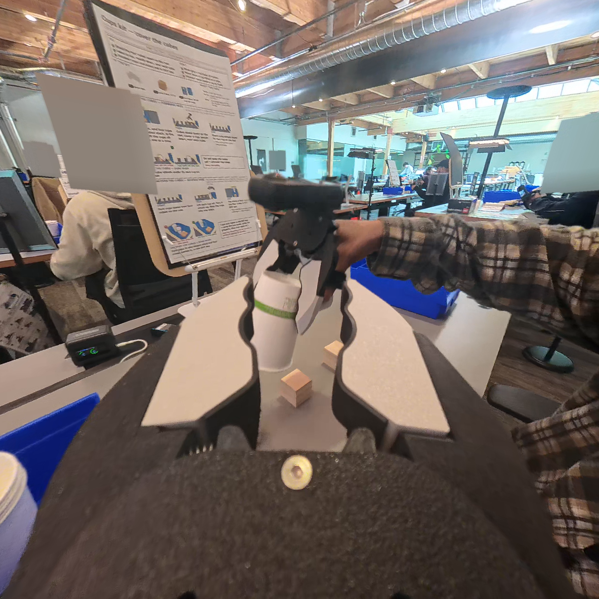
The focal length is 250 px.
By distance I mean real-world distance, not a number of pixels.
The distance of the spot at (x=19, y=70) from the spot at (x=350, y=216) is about 6148 millimetres.
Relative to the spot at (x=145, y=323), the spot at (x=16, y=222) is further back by 340 millimetres.
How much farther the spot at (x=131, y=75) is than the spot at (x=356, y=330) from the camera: 380 millimetres.
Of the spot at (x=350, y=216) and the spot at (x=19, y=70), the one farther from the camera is the spot at (x=19, y=70).
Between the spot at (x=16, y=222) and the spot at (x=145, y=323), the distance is 884 millimetres.
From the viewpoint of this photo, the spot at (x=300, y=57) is 4162 millimetres away.
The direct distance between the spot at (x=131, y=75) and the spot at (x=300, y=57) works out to 5153 millimetres.
